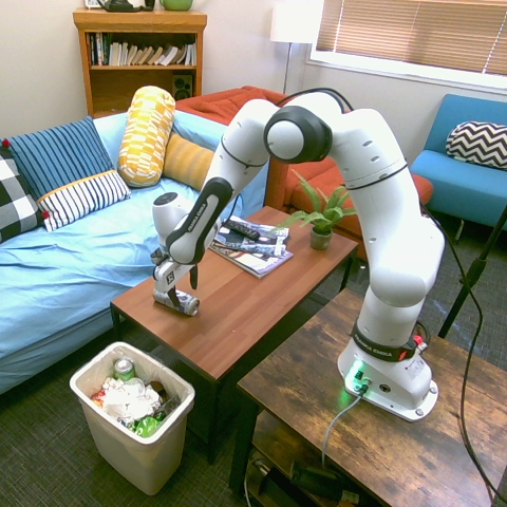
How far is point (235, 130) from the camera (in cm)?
85.0
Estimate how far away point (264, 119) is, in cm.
80.8
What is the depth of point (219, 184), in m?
0.889
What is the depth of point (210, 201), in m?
0.911
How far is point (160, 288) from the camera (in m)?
1.152
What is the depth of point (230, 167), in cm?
88.3
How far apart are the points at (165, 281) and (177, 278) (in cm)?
5.7
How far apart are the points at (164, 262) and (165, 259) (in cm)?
1.0
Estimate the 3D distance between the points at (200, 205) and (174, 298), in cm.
38.8
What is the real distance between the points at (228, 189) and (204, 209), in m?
0.073
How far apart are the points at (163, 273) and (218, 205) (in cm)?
29.8
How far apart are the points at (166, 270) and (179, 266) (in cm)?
5.9
